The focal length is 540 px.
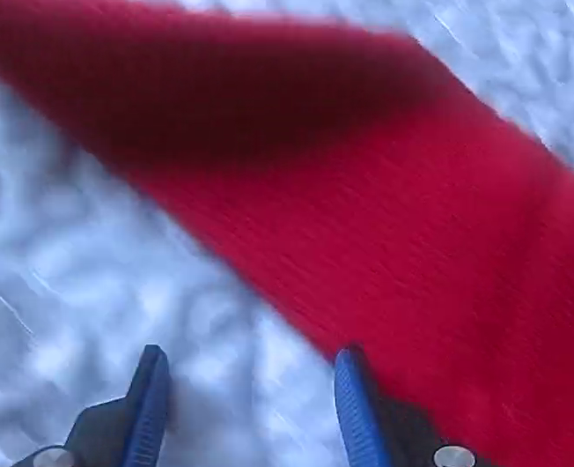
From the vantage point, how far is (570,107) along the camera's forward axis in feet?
0.66

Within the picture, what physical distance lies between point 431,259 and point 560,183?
2.57 inches

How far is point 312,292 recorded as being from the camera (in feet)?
0.48

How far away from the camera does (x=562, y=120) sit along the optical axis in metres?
0.20

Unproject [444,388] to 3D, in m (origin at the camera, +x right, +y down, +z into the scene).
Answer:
(0.044, 0.043, 0.142)

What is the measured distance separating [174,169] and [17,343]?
0.209ft

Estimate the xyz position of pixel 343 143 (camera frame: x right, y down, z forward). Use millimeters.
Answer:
(17, -27, 161)

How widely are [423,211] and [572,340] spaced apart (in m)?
0.07

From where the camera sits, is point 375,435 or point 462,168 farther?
point 462,168

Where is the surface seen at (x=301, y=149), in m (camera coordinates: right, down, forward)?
(0.004, -0.025, 0.157)

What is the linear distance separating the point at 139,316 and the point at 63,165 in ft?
0.16

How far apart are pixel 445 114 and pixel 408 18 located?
0.05 m

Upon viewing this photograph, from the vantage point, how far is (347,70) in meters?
0.16

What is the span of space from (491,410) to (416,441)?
0.214 ft

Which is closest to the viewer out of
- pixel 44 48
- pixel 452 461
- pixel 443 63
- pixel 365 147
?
pixel 452 461

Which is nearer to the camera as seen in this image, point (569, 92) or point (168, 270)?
point (168, 270)

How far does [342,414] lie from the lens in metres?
0.12

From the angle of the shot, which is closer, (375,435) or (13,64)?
(375,435)

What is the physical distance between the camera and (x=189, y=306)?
13.8 cm

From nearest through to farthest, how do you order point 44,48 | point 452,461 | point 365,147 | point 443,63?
point 452,461, point 44,48, point 365,147, point 443,63

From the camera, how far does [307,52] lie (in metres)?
0.15

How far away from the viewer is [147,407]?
101mm

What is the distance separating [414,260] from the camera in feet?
0.51
